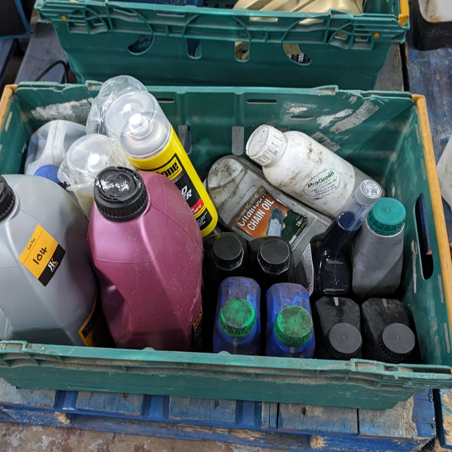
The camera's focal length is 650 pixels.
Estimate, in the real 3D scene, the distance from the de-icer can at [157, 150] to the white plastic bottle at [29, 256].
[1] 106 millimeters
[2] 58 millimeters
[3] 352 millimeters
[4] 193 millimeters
[4]
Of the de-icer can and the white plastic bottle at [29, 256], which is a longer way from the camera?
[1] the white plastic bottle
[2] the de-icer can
[2]
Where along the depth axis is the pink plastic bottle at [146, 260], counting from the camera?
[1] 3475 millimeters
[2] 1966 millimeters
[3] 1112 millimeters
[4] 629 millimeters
[4]
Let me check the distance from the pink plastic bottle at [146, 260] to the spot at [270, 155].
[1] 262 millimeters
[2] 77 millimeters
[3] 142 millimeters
[1]
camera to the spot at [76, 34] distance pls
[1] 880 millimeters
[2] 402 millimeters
[1]
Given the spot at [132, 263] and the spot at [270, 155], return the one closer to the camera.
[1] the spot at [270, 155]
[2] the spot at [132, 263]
[2]
